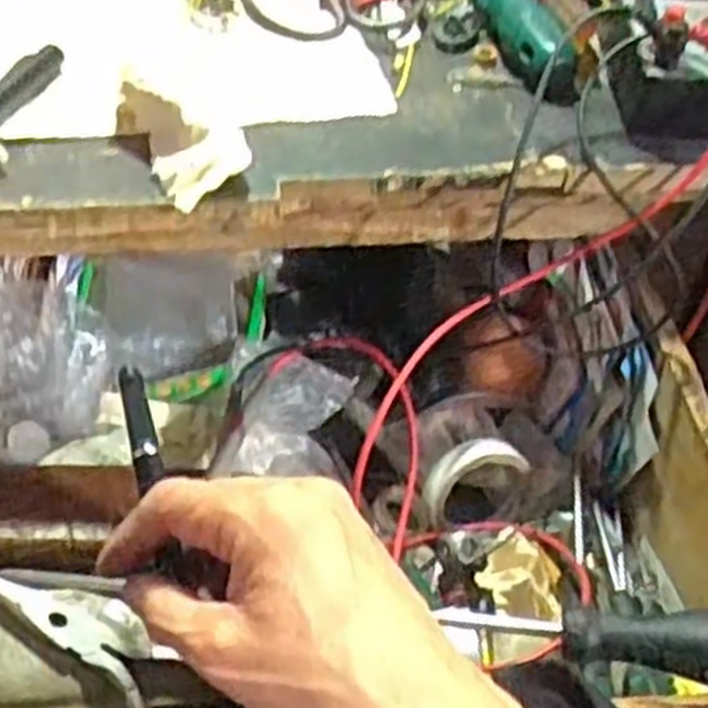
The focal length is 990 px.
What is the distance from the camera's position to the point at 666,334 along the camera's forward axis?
51.4 centimetres

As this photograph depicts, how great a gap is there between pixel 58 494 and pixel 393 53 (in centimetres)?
28.9

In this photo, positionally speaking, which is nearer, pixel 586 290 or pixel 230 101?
pixel 230 101

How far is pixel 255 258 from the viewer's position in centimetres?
59.8

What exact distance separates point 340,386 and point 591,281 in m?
0.150

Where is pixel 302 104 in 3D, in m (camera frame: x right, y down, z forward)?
(-0.026, -0.123, 0.493)

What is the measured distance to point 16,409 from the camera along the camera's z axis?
505 millimetres

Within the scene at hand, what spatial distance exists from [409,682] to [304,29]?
35.9 cm

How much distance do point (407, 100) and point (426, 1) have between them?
0.320ft

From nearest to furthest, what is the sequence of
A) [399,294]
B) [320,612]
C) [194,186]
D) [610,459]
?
1. [320,612]
2. [194,186]
3. [610,459]
4. [399,294]

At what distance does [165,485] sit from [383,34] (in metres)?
0.300

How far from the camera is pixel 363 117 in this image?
1.611ft

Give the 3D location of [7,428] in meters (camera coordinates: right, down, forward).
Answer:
(-0.177, 0.038, 0.498)

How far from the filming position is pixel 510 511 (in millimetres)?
539

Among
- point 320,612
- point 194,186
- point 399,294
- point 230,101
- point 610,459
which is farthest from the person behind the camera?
point 399,294

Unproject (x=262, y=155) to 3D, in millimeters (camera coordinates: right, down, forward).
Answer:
(-42, -92, 462)

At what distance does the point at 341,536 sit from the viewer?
0.344 metres

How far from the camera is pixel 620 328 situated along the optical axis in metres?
0.528

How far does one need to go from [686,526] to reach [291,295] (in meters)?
0.263

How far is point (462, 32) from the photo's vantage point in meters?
0.552

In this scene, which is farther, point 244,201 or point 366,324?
point 366,324

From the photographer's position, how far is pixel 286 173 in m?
0.452

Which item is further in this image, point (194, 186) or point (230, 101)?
point (230, 101)
